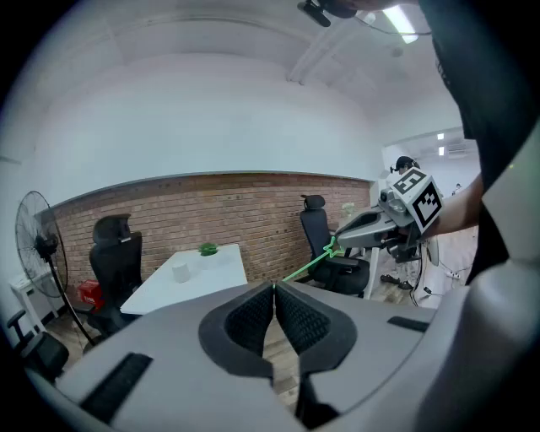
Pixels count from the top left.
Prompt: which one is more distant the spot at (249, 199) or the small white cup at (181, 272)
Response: spot at (249, 199)

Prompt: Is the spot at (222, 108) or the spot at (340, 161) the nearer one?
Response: spot at (222, 108)

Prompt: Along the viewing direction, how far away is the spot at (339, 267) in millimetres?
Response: 886

